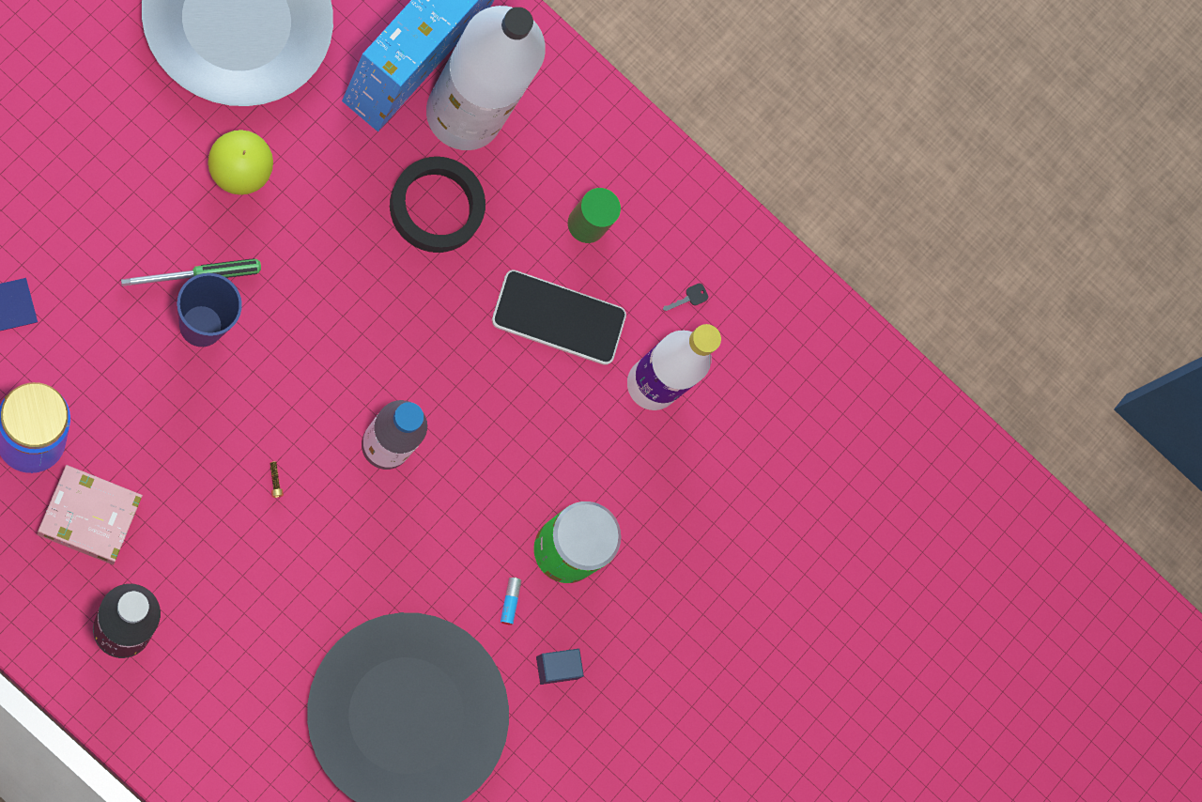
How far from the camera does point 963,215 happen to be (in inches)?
156.89

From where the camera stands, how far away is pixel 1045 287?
399.1cm

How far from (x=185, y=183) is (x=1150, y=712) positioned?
124.1 centimetres

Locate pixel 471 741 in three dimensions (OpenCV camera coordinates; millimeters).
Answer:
(-138, 365, 2924)

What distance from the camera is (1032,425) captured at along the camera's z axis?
3942 millimetres

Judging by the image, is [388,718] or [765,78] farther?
[765,78]

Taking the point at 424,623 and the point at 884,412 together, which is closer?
the point at 424,623

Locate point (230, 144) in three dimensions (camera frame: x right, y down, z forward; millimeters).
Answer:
(-399, -277, 2942)

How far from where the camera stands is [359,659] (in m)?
2.913

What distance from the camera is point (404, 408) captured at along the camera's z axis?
2.824 meters

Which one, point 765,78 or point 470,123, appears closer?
point 470,123

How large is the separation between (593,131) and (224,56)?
42.2cm

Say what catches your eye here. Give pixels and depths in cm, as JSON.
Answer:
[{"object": "bolt", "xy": [275, 481], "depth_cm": 293.2}, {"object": "cup", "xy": [208, 308], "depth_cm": 295.8}]

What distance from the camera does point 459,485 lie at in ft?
9.797

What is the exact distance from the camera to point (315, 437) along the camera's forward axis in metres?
2.961

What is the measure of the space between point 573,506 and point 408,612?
0.212m

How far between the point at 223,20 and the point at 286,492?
0.534 metres

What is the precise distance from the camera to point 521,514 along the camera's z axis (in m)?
2.996
